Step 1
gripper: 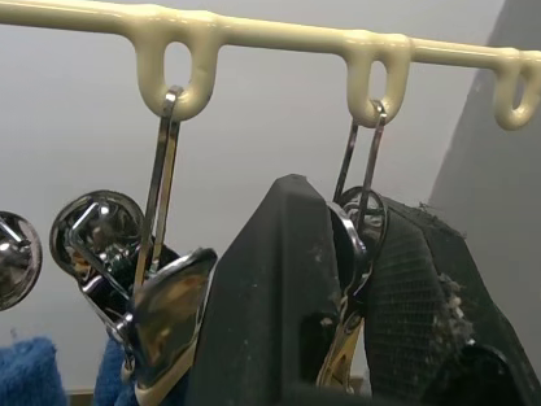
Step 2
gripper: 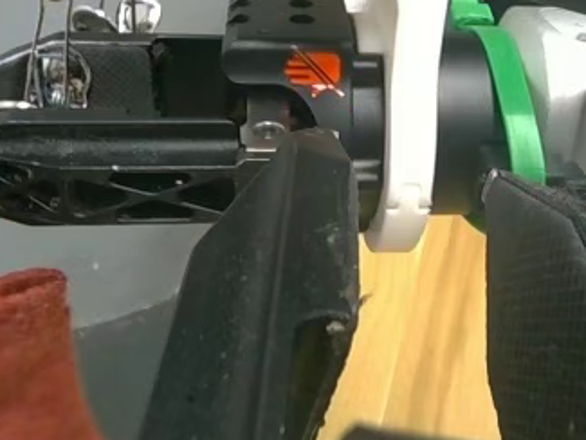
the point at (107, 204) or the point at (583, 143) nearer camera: the point at (107, 204)
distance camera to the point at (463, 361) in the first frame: 0.064 m
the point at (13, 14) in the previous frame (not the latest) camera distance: 0.103 m
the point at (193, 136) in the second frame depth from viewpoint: 0.142 m
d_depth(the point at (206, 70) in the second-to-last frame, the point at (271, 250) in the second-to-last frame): 0.040 m
